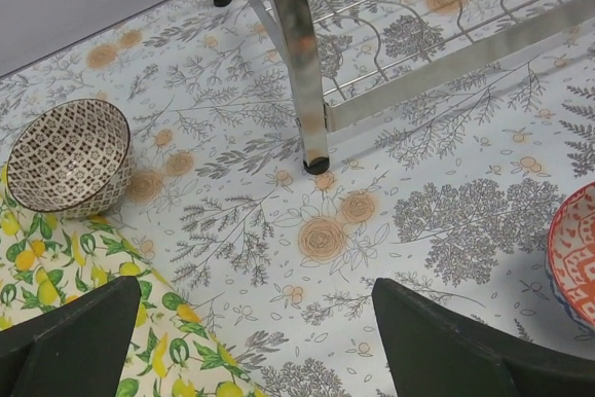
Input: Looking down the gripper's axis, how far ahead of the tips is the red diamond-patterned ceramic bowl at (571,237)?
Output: ~9.8 cm
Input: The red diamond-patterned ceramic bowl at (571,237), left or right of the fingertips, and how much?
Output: right by 21.9 cm
